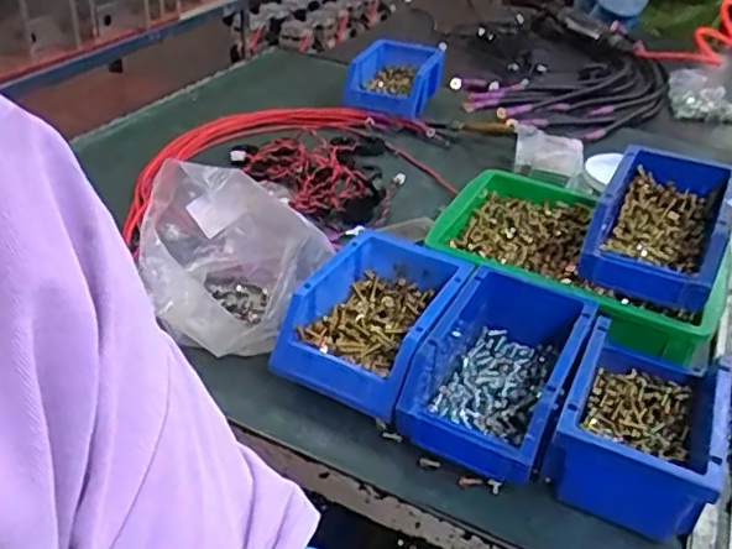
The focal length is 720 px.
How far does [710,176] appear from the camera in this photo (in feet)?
2.19

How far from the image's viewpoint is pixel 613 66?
4.239ft

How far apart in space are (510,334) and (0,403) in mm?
492

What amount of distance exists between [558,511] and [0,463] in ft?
1.35

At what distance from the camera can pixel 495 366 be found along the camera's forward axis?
0.60 metres

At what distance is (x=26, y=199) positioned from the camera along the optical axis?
0.19 meters

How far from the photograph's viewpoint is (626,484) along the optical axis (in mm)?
460

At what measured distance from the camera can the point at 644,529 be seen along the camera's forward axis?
48.1 cm

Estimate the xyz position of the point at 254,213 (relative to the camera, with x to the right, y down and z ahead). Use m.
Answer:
(-0.096, -0.053, 0.620)

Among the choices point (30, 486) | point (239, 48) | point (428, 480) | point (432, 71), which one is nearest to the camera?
point (30, 486)

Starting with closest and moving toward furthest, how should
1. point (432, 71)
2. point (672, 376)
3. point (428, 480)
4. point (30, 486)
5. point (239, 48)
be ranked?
point (30, 486) < point (428, 480) < point (672, 376) < point (432, 71) < point (239, 48)

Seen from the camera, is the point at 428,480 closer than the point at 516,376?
Yes

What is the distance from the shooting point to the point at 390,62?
3.638 feet

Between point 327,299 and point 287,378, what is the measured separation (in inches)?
3.14

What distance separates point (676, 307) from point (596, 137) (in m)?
0.48

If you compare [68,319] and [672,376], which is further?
[672,376]

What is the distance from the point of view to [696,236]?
0.64m

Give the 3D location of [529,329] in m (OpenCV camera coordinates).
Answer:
(0.139, 0.047, 0.613)

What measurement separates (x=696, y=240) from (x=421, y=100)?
510 millimetres

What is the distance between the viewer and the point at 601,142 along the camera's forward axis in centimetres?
99.0

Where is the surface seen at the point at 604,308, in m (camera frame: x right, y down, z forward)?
(0.194, 0.028, 0.587)

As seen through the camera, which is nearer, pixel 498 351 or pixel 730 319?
pixel 498 351

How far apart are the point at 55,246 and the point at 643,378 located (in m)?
0.50
